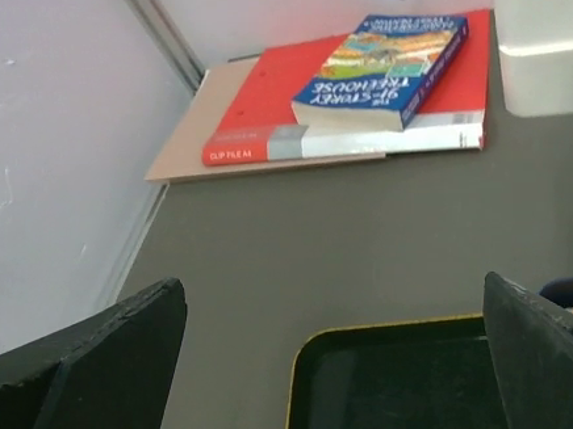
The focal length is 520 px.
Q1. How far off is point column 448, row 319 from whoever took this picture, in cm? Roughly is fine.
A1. 37cm

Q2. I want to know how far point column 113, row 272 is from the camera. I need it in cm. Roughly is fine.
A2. 65cm

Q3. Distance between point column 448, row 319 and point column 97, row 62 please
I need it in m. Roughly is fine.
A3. 0.54m

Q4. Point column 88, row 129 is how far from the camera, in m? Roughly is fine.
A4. 0.66m

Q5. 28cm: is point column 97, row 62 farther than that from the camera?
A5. Yes

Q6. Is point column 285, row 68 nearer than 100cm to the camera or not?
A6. Yes

